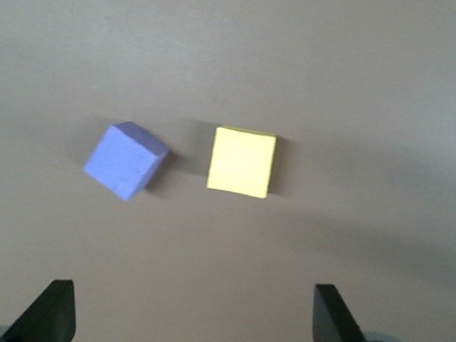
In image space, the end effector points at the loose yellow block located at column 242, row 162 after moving up.
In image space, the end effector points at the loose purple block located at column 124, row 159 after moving up.
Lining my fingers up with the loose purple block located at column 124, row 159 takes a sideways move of 4 inches left.
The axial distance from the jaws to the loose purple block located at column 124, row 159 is 11 inches.
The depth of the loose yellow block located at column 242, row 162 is 16 inches.
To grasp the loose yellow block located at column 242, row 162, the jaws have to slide right.
